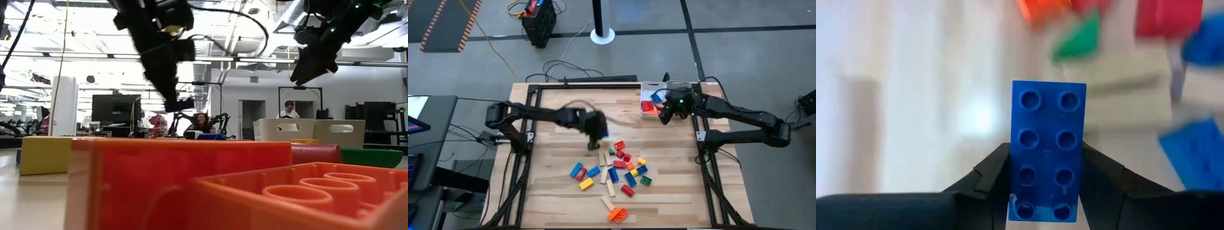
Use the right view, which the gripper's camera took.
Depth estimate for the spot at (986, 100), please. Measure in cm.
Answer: 16 cm.
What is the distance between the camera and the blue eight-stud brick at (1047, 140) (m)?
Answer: 0.08 m.
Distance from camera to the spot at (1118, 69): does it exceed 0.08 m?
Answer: Yes.
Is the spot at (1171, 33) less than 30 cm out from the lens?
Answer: Yes.
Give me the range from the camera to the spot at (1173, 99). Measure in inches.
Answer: 6 in.
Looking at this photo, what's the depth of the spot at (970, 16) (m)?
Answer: 0.16 m.
